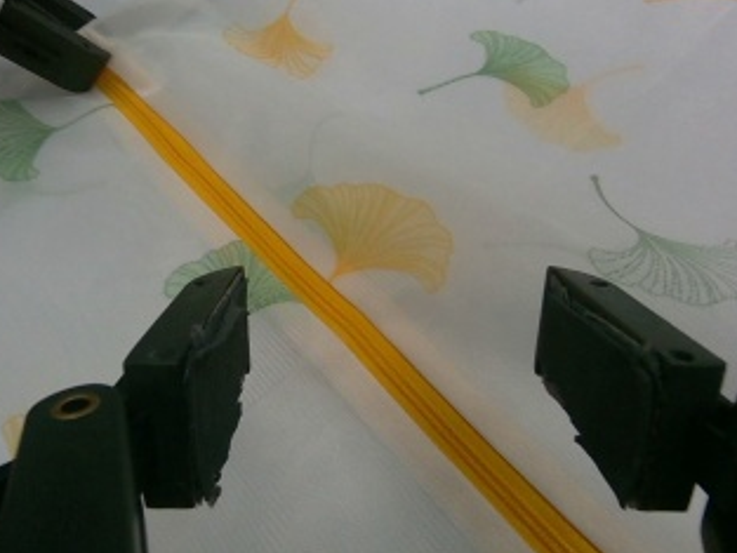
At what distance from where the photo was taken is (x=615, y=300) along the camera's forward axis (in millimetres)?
85

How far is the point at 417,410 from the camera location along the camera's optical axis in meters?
0.15

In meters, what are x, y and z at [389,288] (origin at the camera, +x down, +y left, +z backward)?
(0.004, -0.007, -0.175)

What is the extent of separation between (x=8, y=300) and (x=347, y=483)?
13.2cm

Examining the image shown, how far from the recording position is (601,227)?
190 millimetres

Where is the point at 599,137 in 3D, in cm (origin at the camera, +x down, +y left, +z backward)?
(-5.7, -9.5, -21.3)

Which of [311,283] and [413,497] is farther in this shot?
[311,283]

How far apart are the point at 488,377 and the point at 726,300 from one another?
8.7 centimetres

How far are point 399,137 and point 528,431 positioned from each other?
0.12 metres

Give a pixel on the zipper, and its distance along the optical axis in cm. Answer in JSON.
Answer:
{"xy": [359, 330], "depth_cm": 16.7}

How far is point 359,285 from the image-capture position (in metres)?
0.17

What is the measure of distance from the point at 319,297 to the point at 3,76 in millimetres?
201

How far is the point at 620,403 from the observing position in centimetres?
7.5

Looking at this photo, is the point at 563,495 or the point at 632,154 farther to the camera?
the point at 632,154

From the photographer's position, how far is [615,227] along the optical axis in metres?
0.19

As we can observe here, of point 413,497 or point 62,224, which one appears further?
point 62,224

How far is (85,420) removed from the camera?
0.204 feet

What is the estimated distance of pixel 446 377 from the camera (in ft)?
0.52
